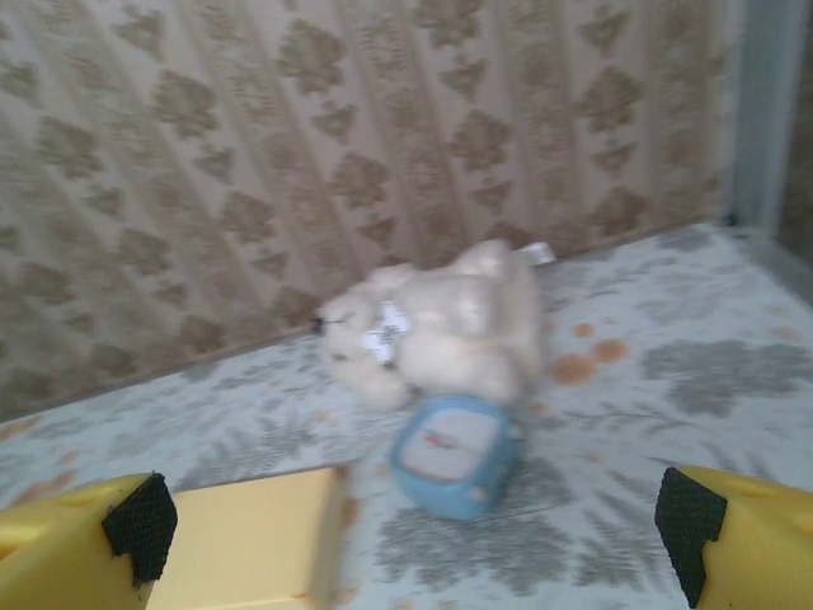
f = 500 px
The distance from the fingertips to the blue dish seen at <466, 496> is 27.9cm.
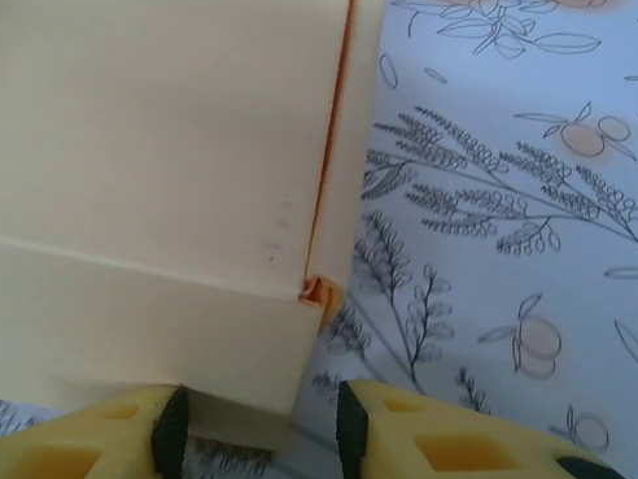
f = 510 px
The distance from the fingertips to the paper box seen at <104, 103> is 6.0cm.
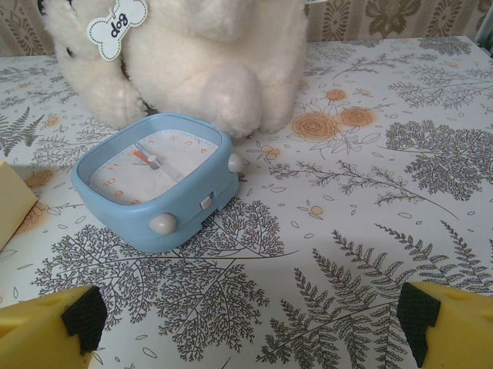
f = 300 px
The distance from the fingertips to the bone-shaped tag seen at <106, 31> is 22.3cm.
